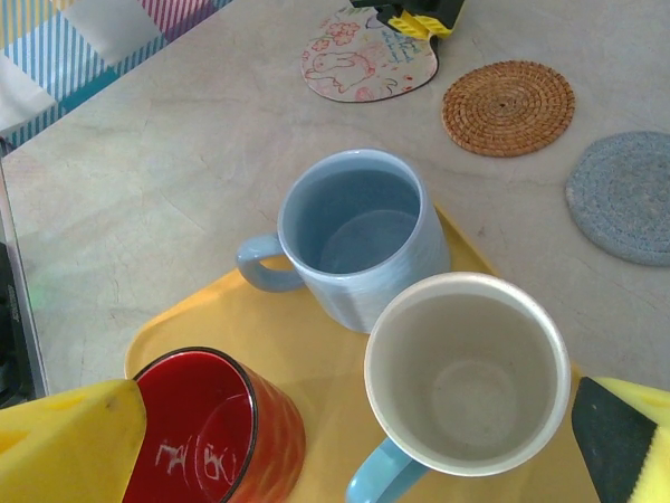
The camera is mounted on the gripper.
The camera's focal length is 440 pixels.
Tell me the gap between the fingertips and the red cup near (207, 436).
24 cm.
What's the sideways correction so the jaws line up with the cream-lined cup near (467, 375)?
7 cm to the right.
how far is the light blue cup near (352, 235) in front of gripper along the direction its pointing
24 cm from the fingertips.
